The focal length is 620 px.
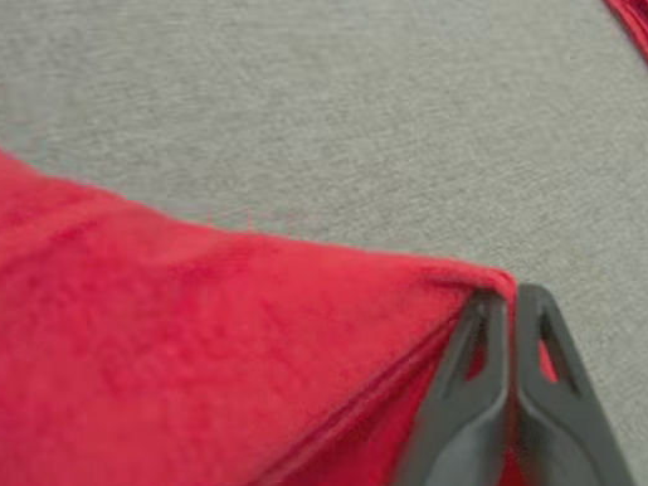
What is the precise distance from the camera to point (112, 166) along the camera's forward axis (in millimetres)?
164

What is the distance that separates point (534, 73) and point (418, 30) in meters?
0.046

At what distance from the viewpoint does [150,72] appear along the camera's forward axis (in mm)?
183

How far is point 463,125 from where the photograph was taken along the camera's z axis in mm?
200

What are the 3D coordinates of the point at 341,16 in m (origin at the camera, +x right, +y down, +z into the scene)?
(0.007, -0.076, 0.215)

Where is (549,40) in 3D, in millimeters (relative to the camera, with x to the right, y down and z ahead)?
(90, -84, 240)

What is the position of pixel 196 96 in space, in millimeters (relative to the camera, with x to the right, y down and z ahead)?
(-33, -40, 181)

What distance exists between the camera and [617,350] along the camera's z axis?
170 millimetres

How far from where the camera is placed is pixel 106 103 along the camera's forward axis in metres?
0.174

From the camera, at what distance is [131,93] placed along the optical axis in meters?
0.177

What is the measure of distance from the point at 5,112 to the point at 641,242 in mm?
185

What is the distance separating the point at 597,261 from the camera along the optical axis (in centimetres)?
18.4

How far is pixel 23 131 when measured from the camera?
0.165 m

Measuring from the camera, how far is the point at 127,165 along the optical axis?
0.165m

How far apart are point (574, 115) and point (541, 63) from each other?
1.04 inches

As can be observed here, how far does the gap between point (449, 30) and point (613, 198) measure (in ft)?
0.284

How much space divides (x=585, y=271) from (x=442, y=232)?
0.049 m
